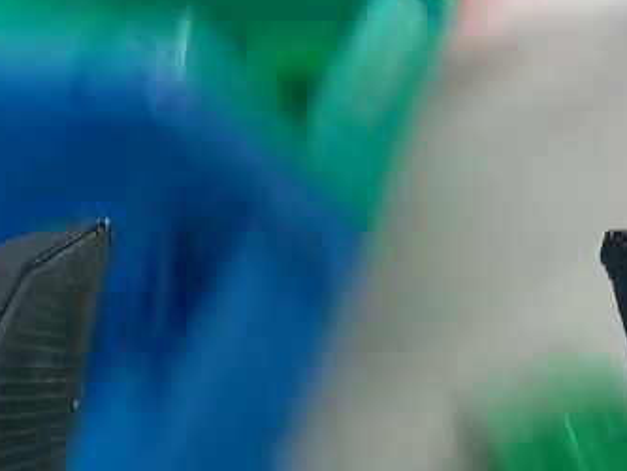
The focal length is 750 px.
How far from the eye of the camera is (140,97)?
0.471 ft

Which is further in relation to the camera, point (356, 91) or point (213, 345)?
point (356, 91)

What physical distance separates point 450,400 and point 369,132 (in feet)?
0.221

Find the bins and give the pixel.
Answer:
(272, 32)

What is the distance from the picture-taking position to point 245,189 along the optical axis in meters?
0.152

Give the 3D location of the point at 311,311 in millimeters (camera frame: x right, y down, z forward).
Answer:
(0, 16, 162)

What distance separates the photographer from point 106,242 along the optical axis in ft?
0.331

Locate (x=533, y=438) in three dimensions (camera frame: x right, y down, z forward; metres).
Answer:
(0.043, 0.039, 0.145)

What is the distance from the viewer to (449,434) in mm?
168

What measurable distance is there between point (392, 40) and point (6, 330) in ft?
0.541

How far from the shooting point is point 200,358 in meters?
0.139

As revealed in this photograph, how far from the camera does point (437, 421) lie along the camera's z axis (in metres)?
0.170

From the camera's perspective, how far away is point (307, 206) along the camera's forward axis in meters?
0.163

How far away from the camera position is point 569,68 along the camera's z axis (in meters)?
0.258

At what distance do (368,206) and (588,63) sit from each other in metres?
0.129

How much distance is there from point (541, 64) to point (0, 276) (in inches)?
8.98
